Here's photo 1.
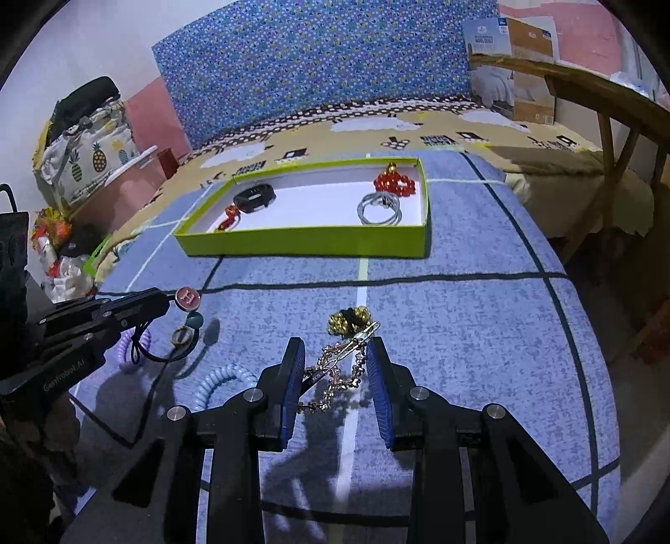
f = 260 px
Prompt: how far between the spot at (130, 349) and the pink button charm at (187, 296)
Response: 4.6 inches.

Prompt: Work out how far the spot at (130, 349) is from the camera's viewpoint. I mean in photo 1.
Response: 7.7 inches.

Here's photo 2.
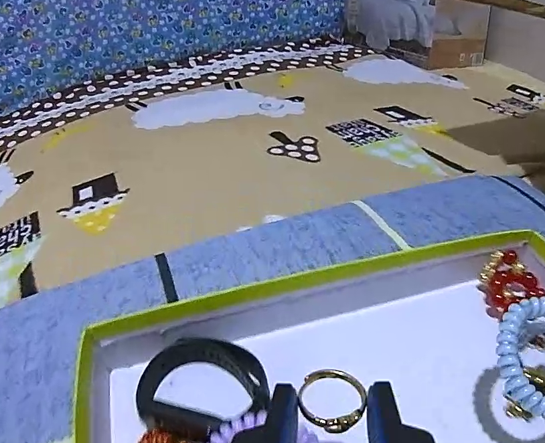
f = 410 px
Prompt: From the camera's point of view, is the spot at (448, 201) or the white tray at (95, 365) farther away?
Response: The spot at (448, 201).

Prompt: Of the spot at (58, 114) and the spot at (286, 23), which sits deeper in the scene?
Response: The spot at (286, 23).

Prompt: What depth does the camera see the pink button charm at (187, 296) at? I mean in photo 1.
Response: 6.7 inches.

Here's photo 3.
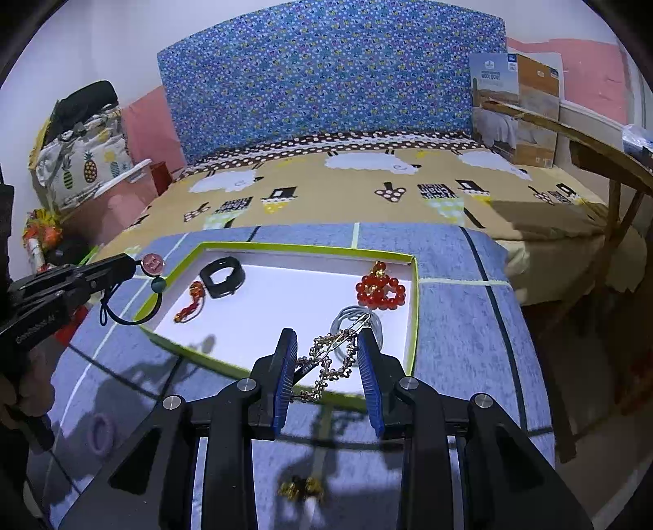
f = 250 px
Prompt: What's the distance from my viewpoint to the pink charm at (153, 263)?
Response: 6.4 inches.

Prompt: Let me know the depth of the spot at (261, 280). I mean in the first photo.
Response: 8.8 inches.

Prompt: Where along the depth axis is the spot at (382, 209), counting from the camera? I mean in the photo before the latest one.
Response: 12.4 inches.

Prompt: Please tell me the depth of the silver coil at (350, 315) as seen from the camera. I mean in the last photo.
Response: 8.9 inches.

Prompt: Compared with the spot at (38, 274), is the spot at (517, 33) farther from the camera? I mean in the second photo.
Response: Yep.

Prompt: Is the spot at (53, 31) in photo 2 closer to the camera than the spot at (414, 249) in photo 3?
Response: Nope.

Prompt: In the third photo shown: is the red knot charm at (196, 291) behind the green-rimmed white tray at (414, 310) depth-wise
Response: Yep.

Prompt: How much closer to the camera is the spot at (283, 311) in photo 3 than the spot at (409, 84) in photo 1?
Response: 30.6 inches.

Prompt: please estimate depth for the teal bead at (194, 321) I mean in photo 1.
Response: 7.0 inches.

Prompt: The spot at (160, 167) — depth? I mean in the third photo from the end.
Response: 40.2 inches.

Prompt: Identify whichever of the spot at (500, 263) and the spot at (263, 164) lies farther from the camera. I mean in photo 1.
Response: The spot at (263, 164).

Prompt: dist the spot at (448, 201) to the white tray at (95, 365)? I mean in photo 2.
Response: 11.3 inches.

